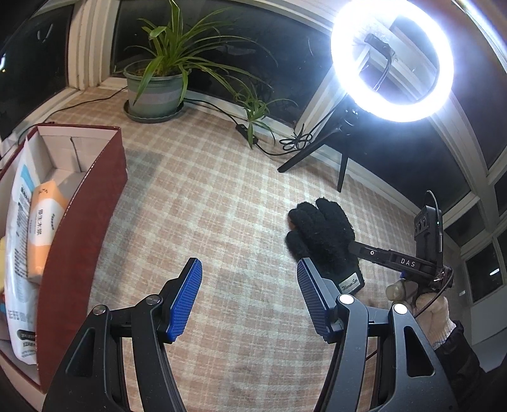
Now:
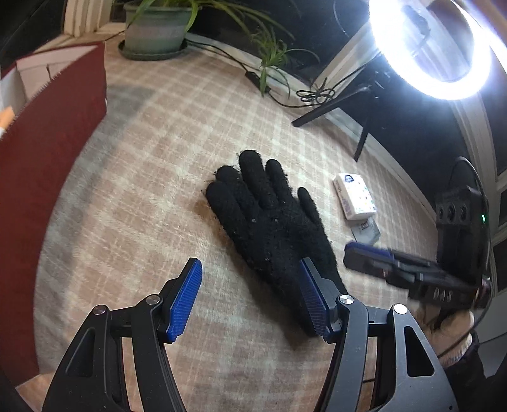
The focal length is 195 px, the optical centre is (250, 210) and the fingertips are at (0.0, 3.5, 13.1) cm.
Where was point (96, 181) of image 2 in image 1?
[130, 235]
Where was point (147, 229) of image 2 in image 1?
[173, 268]
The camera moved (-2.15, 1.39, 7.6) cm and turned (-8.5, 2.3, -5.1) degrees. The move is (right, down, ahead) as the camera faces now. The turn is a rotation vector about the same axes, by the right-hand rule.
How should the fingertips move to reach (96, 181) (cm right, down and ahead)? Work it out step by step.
Same point in image 1: (130, 235)
Lens distortion: too large to triangulate
Depth ≈ 14.3 cm
Right of the camera ≈ -14.8 cm
Down from the camera ≈ -2.8 cm
From the fingertips = (right, down, depth) - fingertips = (-14.8, -2.8, 14.3) - (0.0, 3.5, 13.1) = (-14.8, -6.3, 1.2) cm
Between the fingers? no
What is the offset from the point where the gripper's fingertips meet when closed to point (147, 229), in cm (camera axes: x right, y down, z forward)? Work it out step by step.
Same point in image 1: (173, 268)
Lens distortion: large, but it has little effect on this depth
With the camera's turn undone = (173, 268) rotated by (8.5, -2.3, 5.1) degrees = (163, 231)
Disparity in x = 163 - 147 = 16 px
Pixels from centre = 163 - 250 = -87 px
Depth = (focal length * move right - pixels from centre * move ahead) / disparity = (195 * (-2.15) - (-87) * 7.6) / 16 = (-419.25 - (-661.2)) / 16 = 241.95 / 16 = 15.1 cm
Right of the camera ≈ -8.8 cm
Down from the camera ≈ 1.6 cm
From the fingertips = (right, down, depth) - fingertips = (-8.8, 1.6, 15.1) - (0.0, 3.5, 13.1) = (-8.8, -1.9, 2.0) cm
Between the fingers? no
